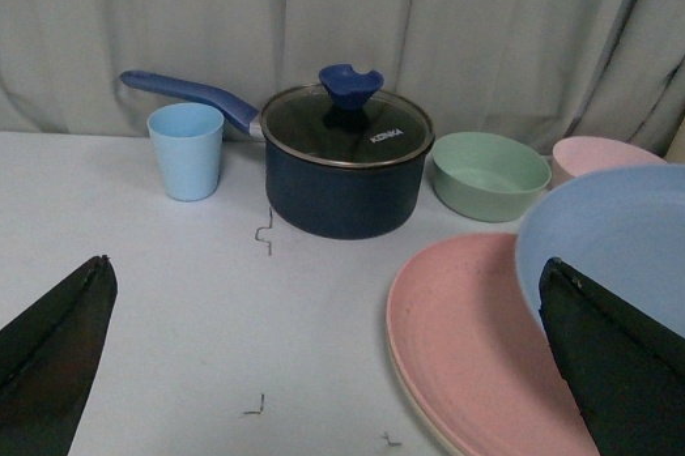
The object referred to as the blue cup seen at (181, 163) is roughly 10.2cm long.
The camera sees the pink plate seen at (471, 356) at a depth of 37.7cm.
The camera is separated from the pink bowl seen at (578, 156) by 59.0cm.
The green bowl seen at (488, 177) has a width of 11.5cm.
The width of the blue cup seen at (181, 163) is 6.4cm.
